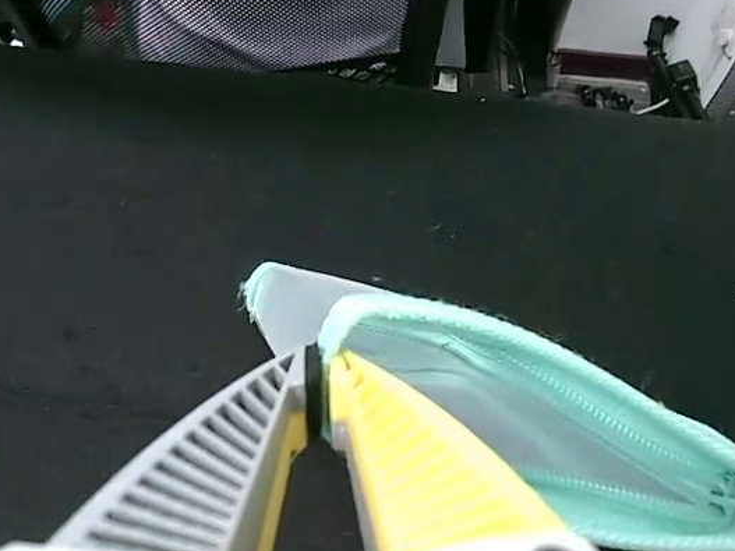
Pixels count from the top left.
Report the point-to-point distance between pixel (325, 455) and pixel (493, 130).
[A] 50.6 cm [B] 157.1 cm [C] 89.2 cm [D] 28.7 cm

D

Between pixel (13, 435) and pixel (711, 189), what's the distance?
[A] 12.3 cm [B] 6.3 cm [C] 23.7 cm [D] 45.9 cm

D

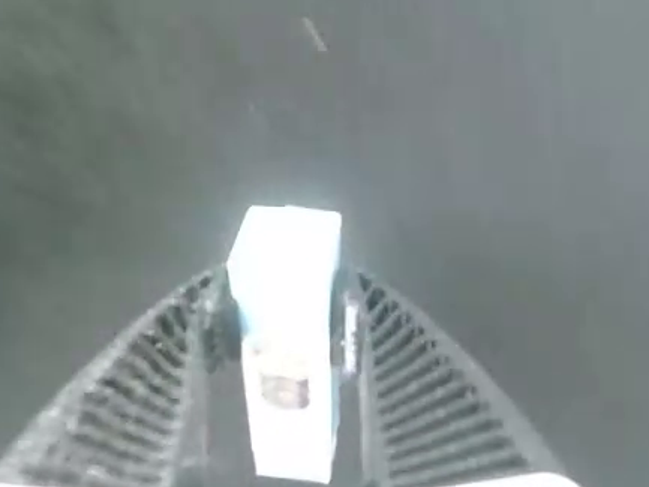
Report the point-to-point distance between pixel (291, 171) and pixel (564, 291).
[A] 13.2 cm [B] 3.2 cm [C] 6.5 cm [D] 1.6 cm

A

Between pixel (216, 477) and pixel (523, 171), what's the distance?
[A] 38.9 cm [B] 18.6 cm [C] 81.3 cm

B

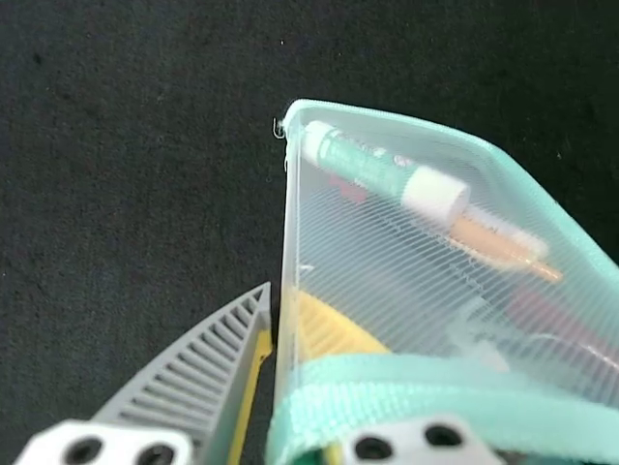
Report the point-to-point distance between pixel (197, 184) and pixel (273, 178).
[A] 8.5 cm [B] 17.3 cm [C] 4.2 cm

C

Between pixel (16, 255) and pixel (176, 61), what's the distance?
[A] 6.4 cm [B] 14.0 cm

B

